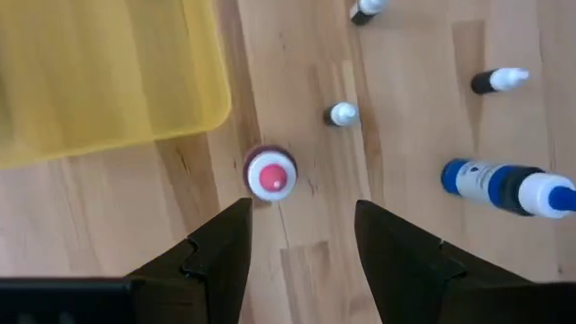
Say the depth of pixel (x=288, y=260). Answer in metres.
Around 0.279 metres.
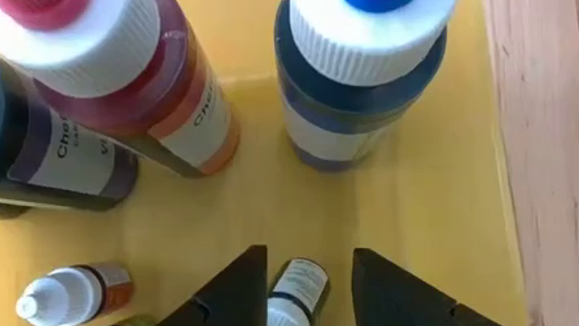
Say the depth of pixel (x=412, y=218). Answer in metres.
Around 0.156 metres.
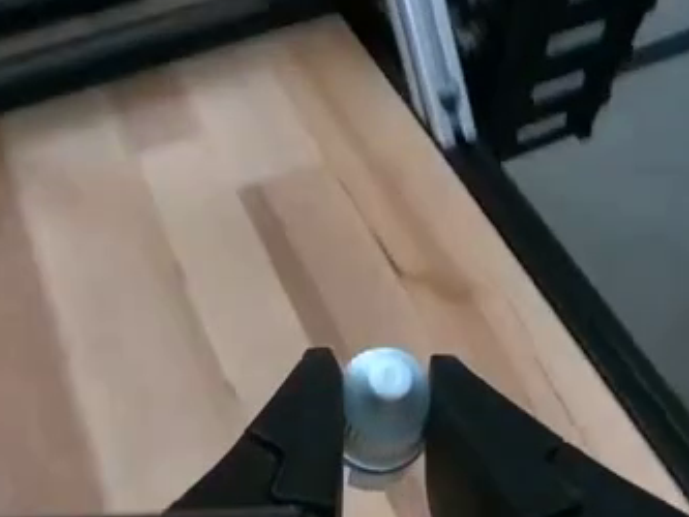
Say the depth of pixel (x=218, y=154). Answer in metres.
Around 0.312 metres.
